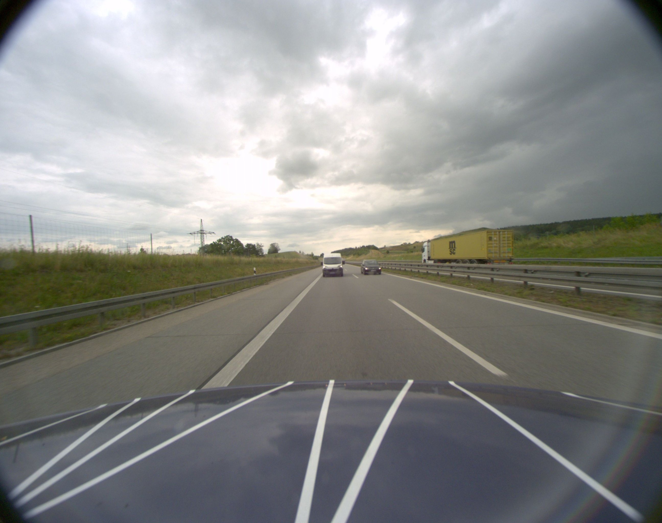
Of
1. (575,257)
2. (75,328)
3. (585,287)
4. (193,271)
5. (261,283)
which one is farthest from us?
(575,257)

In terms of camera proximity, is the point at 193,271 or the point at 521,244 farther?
the point at 521,244

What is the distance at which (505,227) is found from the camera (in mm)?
18719

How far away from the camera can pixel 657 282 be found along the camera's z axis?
18.9ft

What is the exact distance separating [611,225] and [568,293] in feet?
106

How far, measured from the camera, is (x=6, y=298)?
585 centimetres

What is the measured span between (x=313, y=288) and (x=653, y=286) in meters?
12.6

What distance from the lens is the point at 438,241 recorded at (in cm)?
3222

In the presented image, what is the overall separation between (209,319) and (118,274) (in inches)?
221

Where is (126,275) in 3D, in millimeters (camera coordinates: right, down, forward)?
(-8748, 473, 9891)

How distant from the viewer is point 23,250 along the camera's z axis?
7.53 metres

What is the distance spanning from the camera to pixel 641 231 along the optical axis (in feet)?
67.4

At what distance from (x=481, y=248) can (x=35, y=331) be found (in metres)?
26.5

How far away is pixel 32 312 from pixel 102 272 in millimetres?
3644

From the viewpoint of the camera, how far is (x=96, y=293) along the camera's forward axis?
7716 mm

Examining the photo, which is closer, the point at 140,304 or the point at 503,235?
the point at 140,304

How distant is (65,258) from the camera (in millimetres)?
8227

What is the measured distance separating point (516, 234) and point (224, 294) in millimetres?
22031

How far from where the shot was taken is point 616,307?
6365 mm

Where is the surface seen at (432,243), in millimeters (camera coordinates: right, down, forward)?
(14072, -2866, 32804)

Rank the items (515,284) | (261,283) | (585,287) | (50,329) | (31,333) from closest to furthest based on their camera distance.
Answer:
(31,333) < (50,329) < (585,287) < (515,284) < (261,283)

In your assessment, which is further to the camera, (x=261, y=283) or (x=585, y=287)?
(x=261, y=283)

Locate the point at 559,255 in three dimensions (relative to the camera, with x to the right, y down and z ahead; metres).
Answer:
(24.72, -0.95, 25.31)
